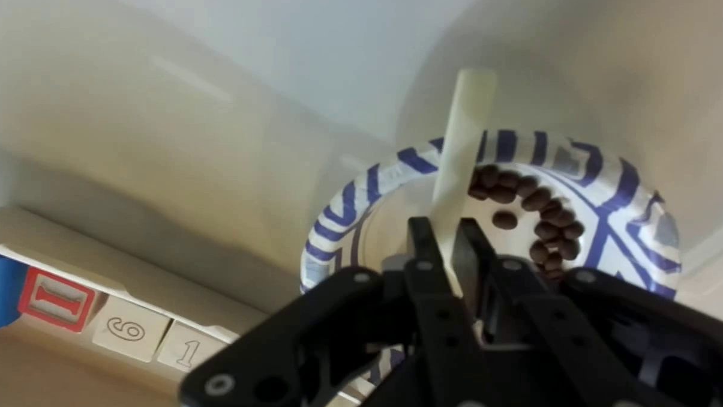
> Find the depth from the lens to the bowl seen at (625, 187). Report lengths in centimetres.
approx. 15.4 centimetres
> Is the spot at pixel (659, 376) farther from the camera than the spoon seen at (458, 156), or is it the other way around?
the spoon seen at (458, 156)
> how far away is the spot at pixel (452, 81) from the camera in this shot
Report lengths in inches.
approx. 6.8 inches
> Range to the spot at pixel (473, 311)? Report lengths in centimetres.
approx. 14.0 centimetres
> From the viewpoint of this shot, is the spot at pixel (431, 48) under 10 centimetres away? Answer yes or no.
no
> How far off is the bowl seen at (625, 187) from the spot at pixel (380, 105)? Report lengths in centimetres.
approx. 9.5 centimetres
